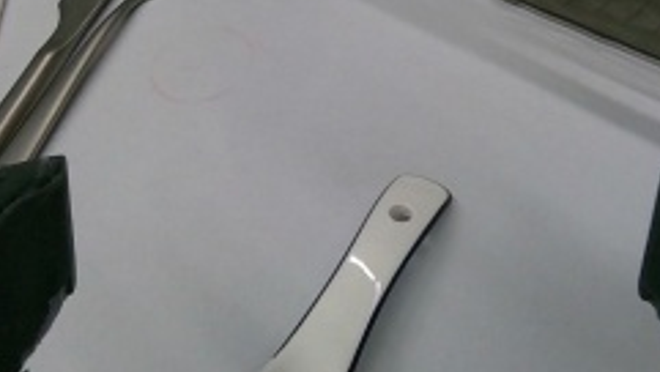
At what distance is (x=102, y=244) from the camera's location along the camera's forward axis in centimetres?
17.6

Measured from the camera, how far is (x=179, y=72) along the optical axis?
0.215 metres

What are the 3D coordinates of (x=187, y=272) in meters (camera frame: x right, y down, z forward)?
(-0.041, 0.024, 0.169)

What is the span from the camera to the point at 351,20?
0.223 metres

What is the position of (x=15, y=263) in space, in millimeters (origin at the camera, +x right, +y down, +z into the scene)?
(-38, 9, 70)

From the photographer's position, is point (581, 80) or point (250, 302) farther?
point (581, 80)

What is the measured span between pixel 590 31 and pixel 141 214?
16.3 cm

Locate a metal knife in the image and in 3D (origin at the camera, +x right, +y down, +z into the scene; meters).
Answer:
(56, 64), at (-0.106, -0.047, 0.221)

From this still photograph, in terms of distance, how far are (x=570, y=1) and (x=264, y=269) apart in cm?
13.7

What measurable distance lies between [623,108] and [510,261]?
0.067 meters

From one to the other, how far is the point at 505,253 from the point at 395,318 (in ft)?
0.115

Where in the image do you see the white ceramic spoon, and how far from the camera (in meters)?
[319,365], 0.143 meters

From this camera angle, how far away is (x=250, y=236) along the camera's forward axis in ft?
0.570

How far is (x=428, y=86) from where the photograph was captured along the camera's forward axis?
0.201m

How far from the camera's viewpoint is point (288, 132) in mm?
195

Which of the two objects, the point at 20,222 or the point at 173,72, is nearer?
the point at 20,222

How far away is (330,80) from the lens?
0.676 feet

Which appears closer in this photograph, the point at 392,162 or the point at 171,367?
the point at 171,367

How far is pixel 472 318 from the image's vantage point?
0.510ft
